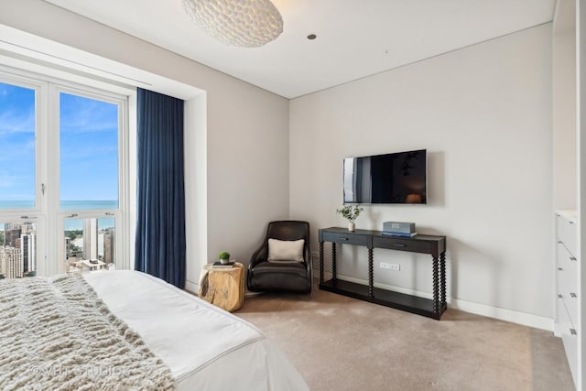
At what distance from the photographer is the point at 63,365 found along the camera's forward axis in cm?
88

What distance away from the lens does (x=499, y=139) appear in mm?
2742

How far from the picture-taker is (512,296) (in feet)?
8.82

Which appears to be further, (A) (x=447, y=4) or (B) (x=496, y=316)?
(B) (x=496, y=316)

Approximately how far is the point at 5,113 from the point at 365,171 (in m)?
3.75

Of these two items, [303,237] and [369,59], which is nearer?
[369,59]

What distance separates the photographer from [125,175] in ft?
11.5

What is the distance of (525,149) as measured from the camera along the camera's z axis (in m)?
2.62

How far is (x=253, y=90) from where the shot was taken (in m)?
3.89

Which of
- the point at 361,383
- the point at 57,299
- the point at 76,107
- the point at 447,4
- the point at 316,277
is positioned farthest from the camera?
the point at 316,277

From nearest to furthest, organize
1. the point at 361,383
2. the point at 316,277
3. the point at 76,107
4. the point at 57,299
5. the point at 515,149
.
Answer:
the point at 57,299 < the point at 361,383 < the point at 515,149 < the point at 76,107 < the point at 316,277

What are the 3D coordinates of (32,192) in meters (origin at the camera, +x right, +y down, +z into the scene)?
(-2.60, -0.03, 2.83)

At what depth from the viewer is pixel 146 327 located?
117 centimetres

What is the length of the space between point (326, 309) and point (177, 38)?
311cm

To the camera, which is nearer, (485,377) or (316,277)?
(485,377)

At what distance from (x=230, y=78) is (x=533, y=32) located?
3145 mm

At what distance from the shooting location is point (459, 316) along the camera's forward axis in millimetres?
2803

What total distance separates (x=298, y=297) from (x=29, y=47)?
3.47 meters

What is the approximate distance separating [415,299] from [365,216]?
1106 mm

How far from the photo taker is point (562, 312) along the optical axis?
2139 mm

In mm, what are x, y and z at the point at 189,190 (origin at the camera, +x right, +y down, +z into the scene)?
(-1318, -70, 3598)

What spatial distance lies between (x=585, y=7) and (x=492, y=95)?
1558 millimetres

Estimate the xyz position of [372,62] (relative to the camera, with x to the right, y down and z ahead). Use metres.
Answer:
(0.90, -1.52, 3.24)
